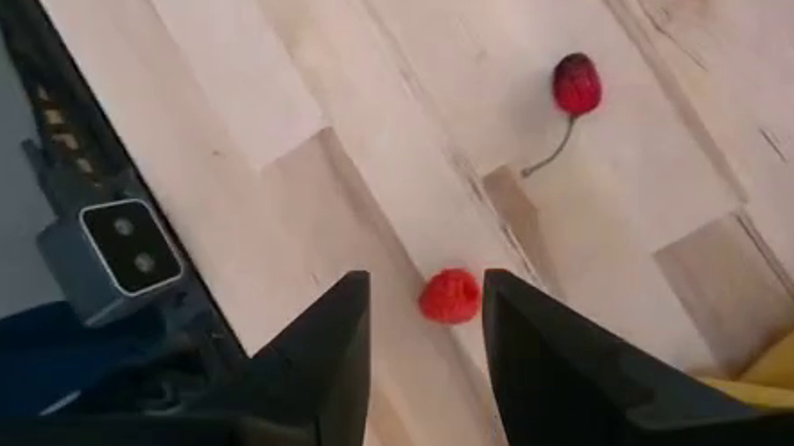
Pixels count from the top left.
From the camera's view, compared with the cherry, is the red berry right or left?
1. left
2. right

1.

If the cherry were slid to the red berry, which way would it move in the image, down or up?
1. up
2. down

2.

